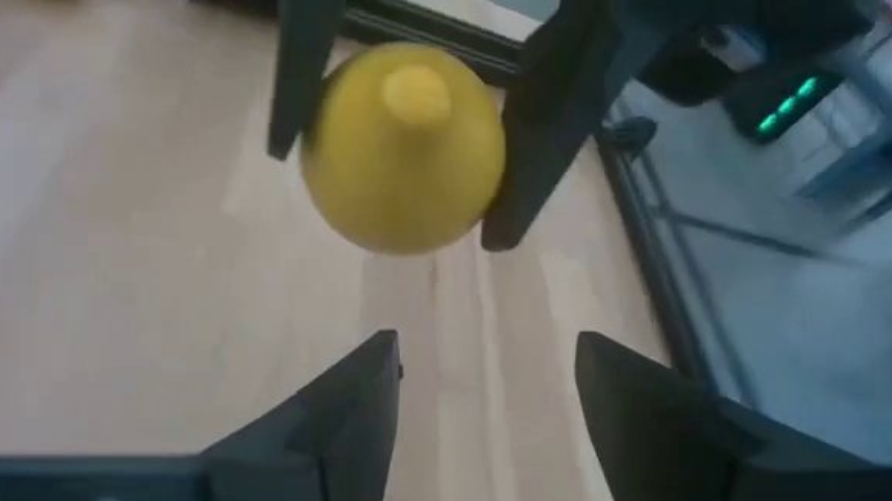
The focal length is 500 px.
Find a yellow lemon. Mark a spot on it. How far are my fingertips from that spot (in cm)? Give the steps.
Where the fingertips would meet: at (480, 360), depth ≈ 10.9 cm
Yellow lemon: at (403, 140), depth ≈ 7.7 cm
Ahead = object depth − fingertip depth = 7.7 − 10.9 = -3.2 cm
Right of the fingertips ≈ -1.5 cm
Down from the fingertips ≈ -4.0 cm
Distance = √(ahead² + right² + down²) = √((-3.2)² + (-1.5)² + (-4.0)²) = 5.3 cm
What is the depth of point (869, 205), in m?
2.895
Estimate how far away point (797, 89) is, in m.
2.699
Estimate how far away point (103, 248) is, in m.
0.259
